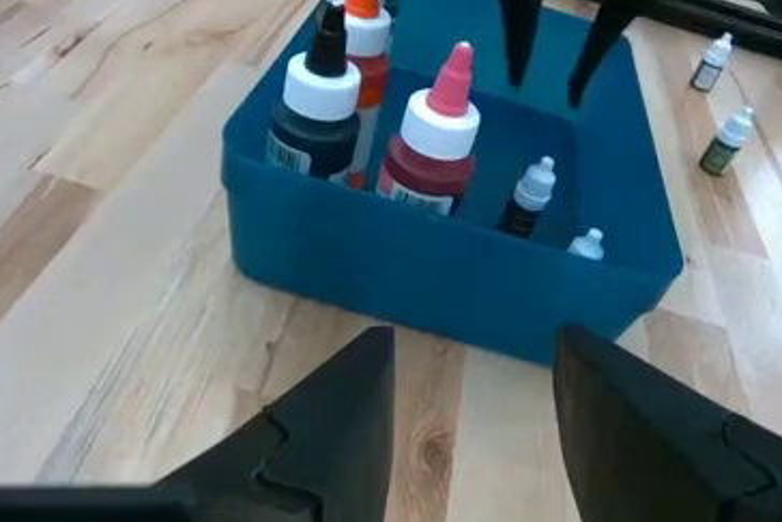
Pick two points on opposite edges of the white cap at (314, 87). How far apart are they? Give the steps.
Actual size ≈ 2.8 cm
Endpoints: (284, 82), (358, 96)
Apparent size = √((358 - 284)² + (96 - 82)²) = 75 px
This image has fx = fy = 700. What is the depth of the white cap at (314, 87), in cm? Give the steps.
Depth = focal length · actual size / apparent size = 700 · 2.8 / 75 = 26.1 cm
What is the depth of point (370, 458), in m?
0.082
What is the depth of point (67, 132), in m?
0.350
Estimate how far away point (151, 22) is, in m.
0.456
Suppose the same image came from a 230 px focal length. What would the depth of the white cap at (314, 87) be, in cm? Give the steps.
Depth = focal length · actual size / apparent size = 230 · 2.8 / 75 = 8.6 cm
